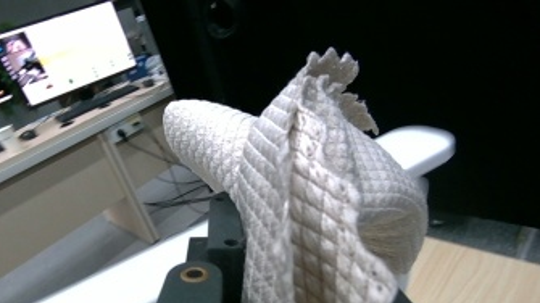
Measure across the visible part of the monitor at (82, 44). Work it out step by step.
True size ≈ 60.9 cm
Endpoints: (9, 73), (123, 29)
Size in pixels = √((123 - 9)² + (73 - 29)²) = 122 px
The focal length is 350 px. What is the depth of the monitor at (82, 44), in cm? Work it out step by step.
Depth = focal length · true size / size in pixels = 350 · 60.9 / 122 = 174.7 cm
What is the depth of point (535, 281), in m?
0.423
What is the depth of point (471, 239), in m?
1.283
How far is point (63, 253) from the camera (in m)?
2.181
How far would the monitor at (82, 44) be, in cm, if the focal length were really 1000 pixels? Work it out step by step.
Depth = focal length · true size / size in pixels = 1000 · 60.9 / 122 = 499.2 cm
